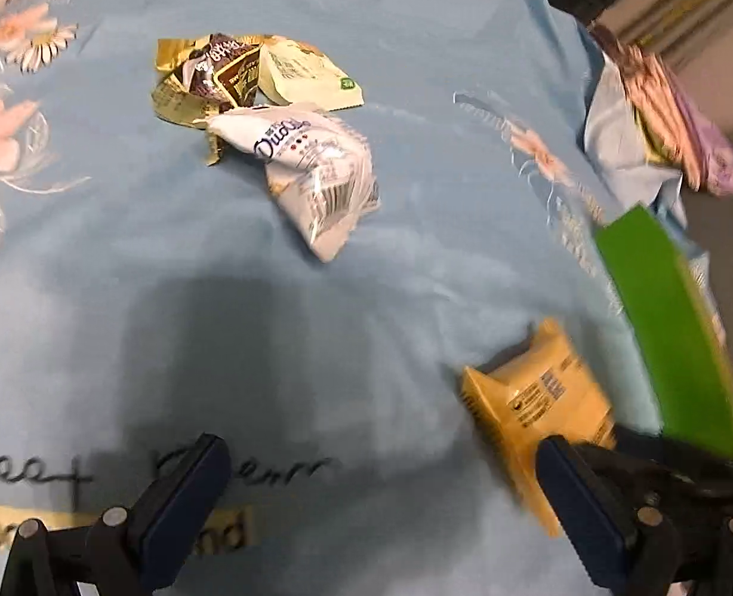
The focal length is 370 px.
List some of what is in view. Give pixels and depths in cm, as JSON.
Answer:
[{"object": "pale green packet", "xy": [308, 78], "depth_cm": 21.0}, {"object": "white packet", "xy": [314, 177], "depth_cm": 13.5}, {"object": "blue floral sheet", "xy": [326, 332], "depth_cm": 14.3}, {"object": "dark brown packet", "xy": [224, 71], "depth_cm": 13.7}]

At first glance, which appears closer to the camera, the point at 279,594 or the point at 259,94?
the point at 279,594

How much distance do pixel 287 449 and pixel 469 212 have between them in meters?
0.191

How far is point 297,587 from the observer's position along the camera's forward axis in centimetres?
8.7

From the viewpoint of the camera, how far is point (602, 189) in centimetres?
51.5

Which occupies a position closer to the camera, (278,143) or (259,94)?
(278,143)

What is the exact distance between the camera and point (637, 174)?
0.531 meters

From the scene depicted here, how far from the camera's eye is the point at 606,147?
1.784ft

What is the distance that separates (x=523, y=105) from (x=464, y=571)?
589 millimetres

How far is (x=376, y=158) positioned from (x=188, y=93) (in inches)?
4.81

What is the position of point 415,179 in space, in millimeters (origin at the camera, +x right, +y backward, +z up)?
(31, -228, 77)

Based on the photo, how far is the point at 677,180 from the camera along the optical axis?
524 millimetres

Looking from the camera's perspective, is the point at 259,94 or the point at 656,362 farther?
the point at 656,362

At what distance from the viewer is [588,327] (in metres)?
0.243

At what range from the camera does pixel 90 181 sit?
4.83 inches

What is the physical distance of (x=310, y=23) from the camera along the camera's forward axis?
0.295m

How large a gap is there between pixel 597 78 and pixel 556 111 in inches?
4.60

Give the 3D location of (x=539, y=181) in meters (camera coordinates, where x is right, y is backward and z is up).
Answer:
(0.177, -0.338, 0.126)
